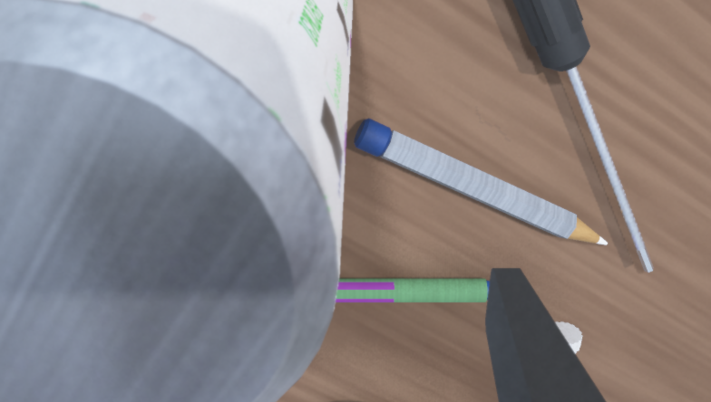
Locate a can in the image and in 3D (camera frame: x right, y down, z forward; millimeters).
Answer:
[156, 192], at (-17, -1, 57)

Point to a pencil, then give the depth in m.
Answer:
[471, 182], 0.197 m

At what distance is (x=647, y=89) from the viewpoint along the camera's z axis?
7.54 inches

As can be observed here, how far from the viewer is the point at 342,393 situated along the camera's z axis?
25.1cm

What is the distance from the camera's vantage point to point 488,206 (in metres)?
0.211

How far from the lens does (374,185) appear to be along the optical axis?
20.7cm

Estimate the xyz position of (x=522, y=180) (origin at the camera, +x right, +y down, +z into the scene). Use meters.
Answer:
(0.053, -0.006, 0.206)

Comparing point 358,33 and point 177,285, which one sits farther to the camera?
point 358,33

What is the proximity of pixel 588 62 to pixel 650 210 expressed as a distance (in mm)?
57

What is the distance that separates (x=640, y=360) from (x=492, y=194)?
0.324 feet

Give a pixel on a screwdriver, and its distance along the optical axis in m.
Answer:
[562, 52], 0.172 m

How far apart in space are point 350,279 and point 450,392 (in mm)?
67

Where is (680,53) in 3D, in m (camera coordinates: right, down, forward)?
(0.093, -0.042, 0.186)

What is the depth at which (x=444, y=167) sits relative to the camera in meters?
0.194

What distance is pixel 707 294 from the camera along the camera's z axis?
227 mm

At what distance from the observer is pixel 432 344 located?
23.9 centimetres

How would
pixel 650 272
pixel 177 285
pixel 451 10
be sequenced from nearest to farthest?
pixel 177 285
pixel 451 10
pixel 650 272

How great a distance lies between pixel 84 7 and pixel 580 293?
8.14 inches

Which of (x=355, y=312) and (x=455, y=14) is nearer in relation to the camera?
(x=455, y=14)

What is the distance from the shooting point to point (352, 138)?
0.200m
